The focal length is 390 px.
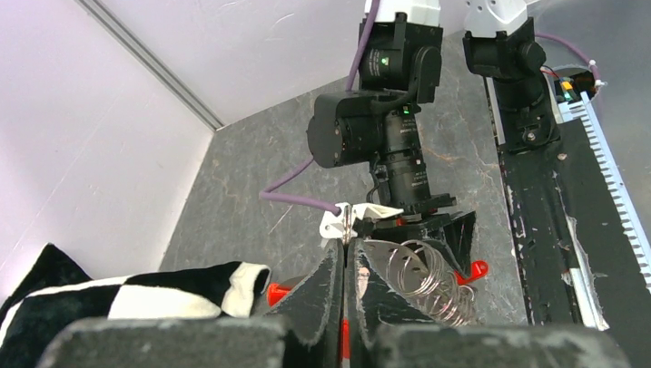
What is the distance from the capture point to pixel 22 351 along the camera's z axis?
1.682ft

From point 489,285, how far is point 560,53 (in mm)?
405

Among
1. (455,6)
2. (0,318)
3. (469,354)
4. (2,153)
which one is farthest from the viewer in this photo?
(455,6)

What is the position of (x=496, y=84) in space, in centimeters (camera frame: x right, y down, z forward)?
(24.6, -14.3, 55.4)

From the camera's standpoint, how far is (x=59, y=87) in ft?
2.652

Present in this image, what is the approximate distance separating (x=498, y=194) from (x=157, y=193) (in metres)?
0.745

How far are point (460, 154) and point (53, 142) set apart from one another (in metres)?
0.742

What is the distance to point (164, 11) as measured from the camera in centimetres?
90.2

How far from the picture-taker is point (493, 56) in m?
0.491

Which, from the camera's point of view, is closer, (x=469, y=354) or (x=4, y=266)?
(x=469, y=354)

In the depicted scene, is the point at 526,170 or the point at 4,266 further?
the point at 4,266

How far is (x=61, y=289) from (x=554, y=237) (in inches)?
26.67

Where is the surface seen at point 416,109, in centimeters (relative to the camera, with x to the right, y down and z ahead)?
(9.6, -7.9, 41.0)

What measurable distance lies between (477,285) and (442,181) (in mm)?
176

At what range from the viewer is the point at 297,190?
2.481 feet

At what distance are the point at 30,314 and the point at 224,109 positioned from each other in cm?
67.7

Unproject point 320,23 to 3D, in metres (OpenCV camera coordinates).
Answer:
(-0.010, -0.348, 0.863)

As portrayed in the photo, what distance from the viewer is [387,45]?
376 millimetres

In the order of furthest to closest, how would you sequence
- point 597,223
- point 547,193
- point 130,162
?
point 130,162 → point 547,193 → point 597,223

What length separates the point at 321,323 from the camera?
74mm

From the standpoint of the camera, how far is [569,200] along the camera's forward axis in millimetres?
456

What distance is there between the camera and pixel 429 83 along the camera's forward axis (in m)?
0.378

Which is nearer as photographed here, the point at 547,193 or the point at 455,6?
the point at 547,193
